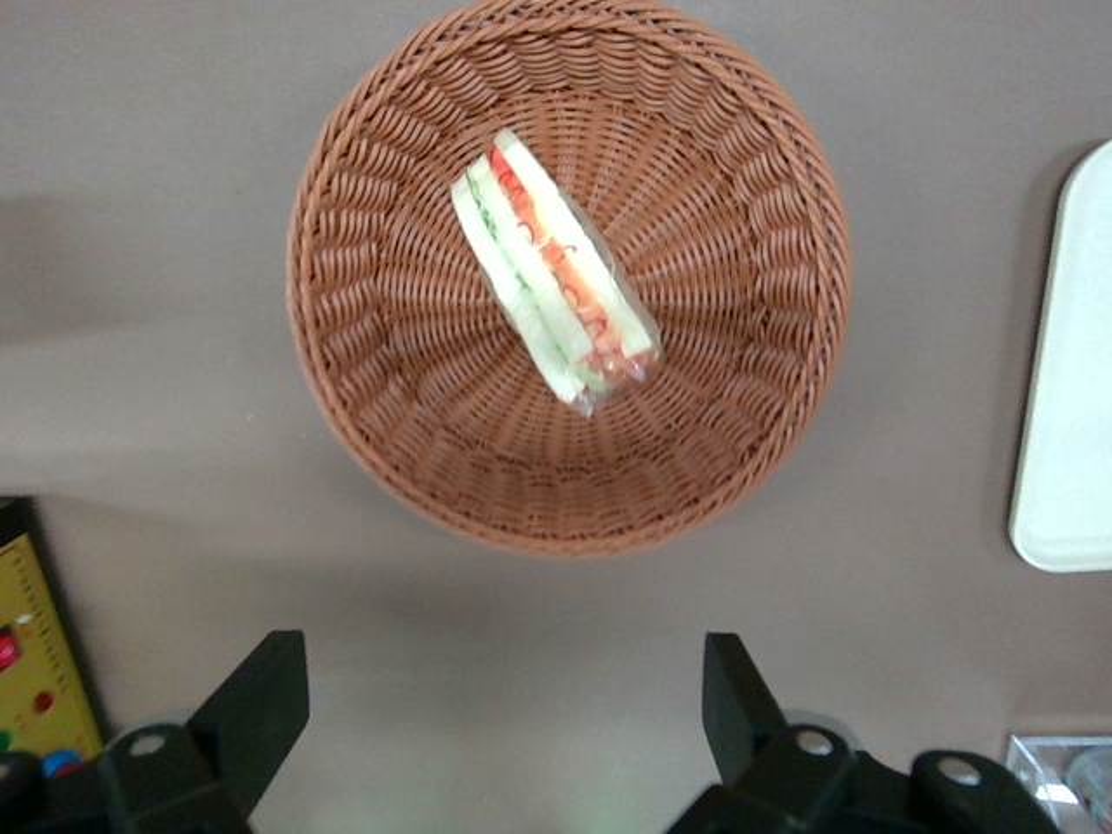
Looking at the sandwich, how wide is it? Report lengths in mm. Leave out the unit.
53
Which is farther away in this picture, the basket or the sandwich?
basket
